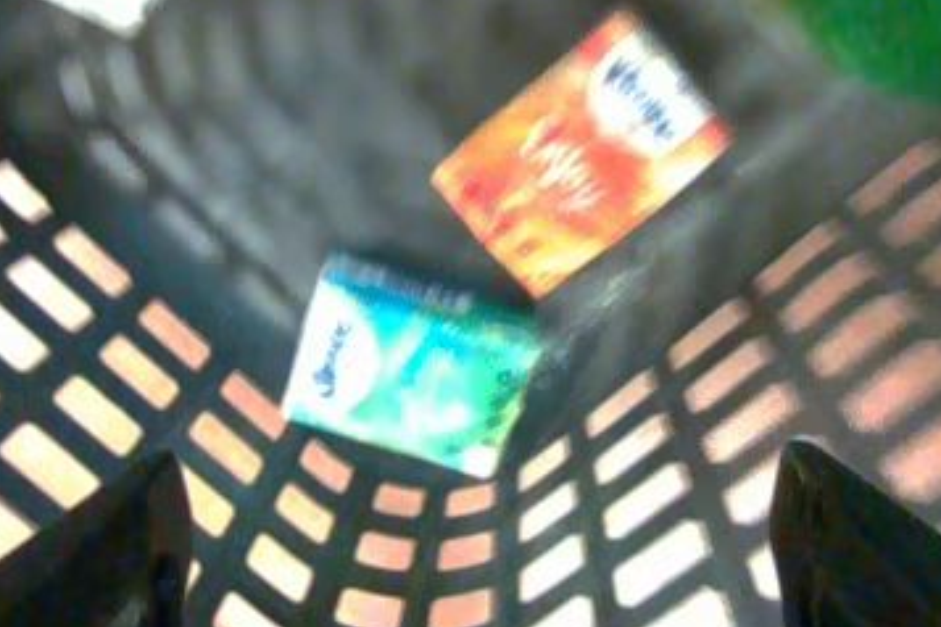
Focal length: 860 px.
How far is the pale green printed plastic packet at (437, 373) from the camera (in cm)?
27.4
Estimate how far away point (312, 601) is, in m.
0.246
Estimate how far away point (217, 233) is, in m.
0.296
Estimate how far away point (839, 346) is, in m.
0.217
